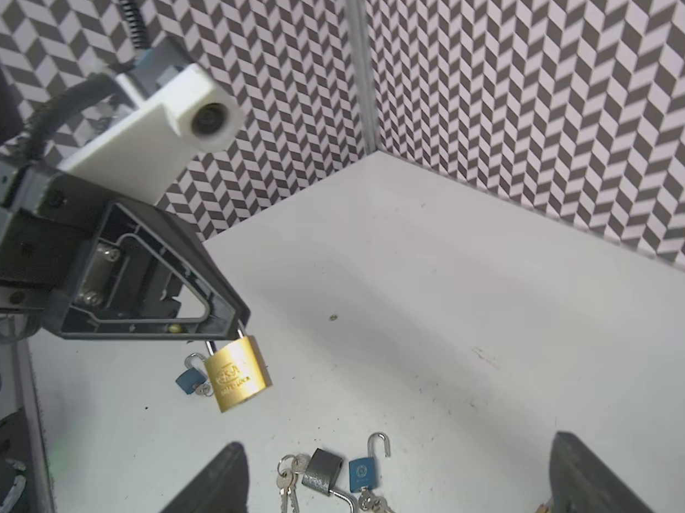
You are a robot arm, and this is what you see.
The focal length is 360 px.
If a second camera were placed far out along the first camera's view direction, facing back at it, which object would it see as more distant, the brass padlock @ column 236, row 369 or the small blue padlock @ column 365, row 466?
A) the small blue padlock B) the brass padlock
B
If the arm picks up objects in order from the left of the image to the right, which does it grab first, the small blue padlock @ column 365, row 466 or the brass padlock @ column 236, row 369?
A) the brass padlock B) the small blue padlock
A
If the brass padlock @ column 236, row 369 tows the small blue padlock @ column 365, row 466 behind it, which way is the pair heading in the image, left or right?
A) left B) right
A
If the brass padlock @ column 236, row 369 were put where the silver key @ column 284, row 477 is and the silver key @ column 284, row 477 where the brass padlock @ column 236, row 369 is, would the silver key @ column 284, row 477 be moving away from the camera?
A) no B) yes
A
